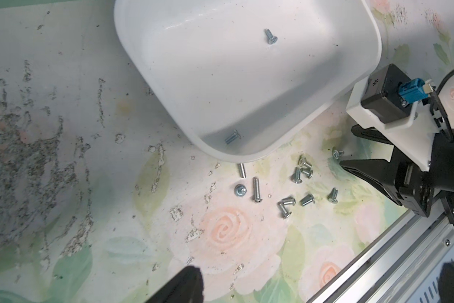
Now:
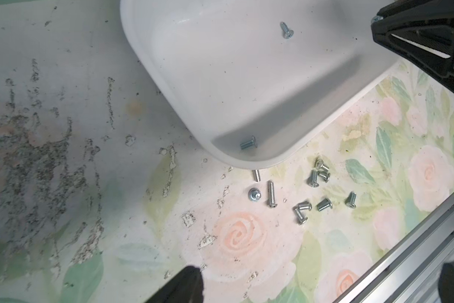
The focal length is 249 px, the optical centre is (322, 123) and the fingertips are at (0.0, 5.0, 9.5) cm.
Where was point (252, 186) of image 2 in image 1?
[238, 182]
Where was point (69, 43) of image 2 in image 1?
[61, 46]
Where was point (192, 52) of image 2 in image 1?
[181, 55]
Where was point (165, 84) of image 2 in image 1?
[156, 84]
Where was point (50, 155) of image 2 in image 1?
[41, 151]
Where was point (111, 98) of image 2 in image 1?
[102, 98]
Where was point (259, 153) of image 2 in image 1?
[244, 149]
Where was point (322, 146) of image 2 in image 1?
[305, 145]
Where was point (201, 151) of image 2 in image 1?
[189, 148]
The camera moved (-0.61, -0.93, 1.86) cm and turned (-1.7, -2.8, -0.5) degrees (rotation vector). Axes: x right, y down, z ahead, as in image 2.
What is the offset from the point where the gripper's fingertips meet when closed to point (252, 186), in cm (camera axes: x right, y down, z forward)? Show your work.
In image 1: (238, 182)
Lens distortion: small
With the camera's turn undone = (238, 182) rotated by (1.7, 2.8, 0.5) degrees = (251, 173)
Shift in y = 173 - 186 = -13 px
Pixels from centre = 173 - 123 = 50 px
Depth = (focal length · move down - pixels from centre · move ahead) / shift = (249 · (-0.93) - 50 · 1.86) / (-13) = (-231.57 - 93) / (-13) = -324.57 / (-13) = 25.0 cm
Right of the camera ≈ -7.1 cm
Down from the camera ≈ 5.9 cm
Offset = (right, down, depth) - fingertips = (-7.1, 5.9, 25.0) - (0.0, 5.0, 9.5) = (-7.1, 0.9, 15.5) cm
Between the fingers? no
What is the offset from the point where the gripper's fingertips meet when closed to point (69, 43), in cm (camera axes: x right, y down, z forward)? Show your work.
In image 1: (61, 46)
Lens distortion: small
With the camera's turn undone = (61, 46) rotated by (1.7, 2.8, 0.5) degrees = (84, 40)
Shift in x = 84 - 69 = 15 px
Pixels from centre = 84 - 322 = -238 px
Depth = (focal length · move right - pixels from centre · move ahead) / shift = (249 · (-0.61) - (-238) · 1.86) / 15 = (-151.89 - (-442.68)) / 15 = 290.79 / 15 = 19.4 cm
Right of the camera ≈ -19.8 cm
Down from the camera ≈ -5.9 cm
Offset = (right, down, depth) - fingertips = (-19.8, -5.9, 19.4) - (0.0, 5.0, 9.5) = (-19.8, -10.9, 9.9) cm
Between the fingers? no
